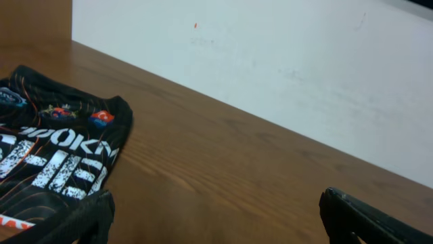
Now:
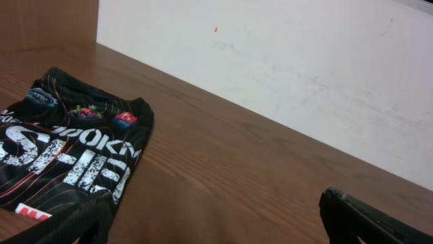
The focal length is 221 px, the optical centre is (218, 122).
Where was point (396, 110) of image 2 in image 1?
[372, 102]
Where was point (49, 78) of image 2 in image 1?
[16, 77]
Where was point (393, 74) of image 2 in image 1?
[368, 67]
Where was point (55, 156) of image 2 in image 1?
[23, 158]
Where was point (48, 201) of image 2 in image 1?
[15, 206]
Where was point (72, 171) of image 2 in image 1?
[42, 173]
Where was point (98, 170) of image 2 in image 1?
[71, 171]
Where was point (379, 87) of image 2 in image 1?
[355, 80]
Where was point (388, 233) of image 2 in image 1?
on the gripper
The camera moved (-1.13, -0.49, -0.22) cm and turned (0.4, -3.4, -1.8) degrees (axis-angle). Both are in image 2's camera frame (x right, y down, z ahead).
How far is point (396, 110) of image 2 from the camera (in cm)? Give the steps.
Same point in image 1: (372, 102)
Lens distortion: small
Without the rotation = (372, 102) rotated by (-0.4, 3.4, 1.8) degrees = (393, 108)
Disparity in x = 393 - 396 = -3 px, too small to triangulate
Estimated depth ≈ 52.0 cm
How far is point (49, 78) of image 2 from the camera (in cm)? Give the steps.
Same point in image 1: (16, 77)
Lens distortion: small
Without the rotation = (16, 77) rotated by (-0.4, 3.4, 1.8) degrees = (40, 75)
Disparity in x = 40 - 49 = -9 px, too small to triangulate
Estimated depth ≈ 34.4 cm
